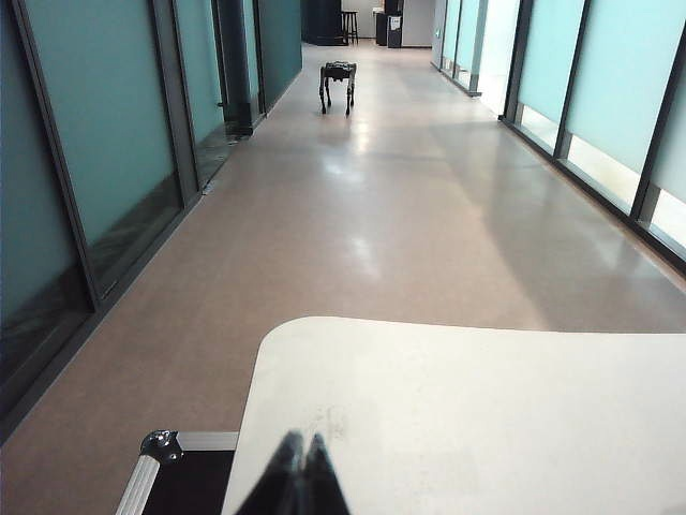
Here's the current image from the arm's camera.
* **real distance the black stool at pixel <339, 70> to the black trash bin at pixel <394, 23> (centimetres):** 277.8
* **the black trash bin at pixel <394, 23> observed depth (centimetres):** 643.2
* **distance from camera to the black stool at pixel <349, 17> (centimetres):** 653.9
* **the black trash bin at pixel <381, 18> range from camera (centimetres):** 648.2
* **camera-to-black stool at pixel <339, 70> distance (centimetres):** 418.4
